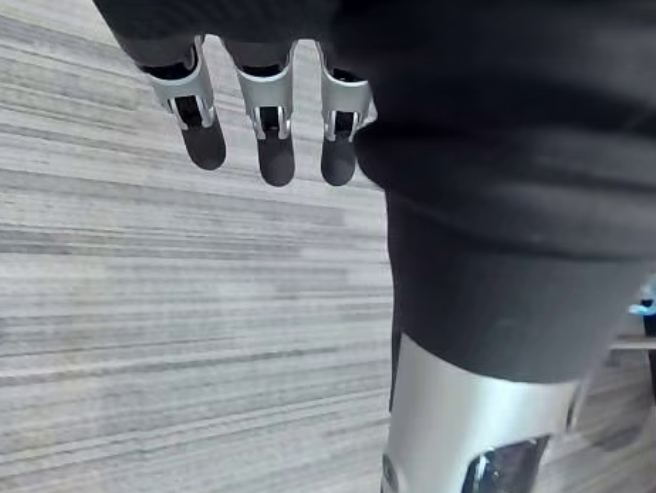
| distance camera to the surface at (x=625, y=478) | 115.4 centimetres |
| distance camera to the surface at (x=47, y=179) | 50.6 centimetres |
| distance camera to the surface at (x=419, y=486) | 8.6 centimetres |
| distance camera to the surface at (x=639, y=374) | 127.6 centimetres |
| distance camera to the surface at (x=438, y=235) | 6.6 centimetres |
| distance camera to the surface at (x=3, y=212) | 48.2 centimetres |
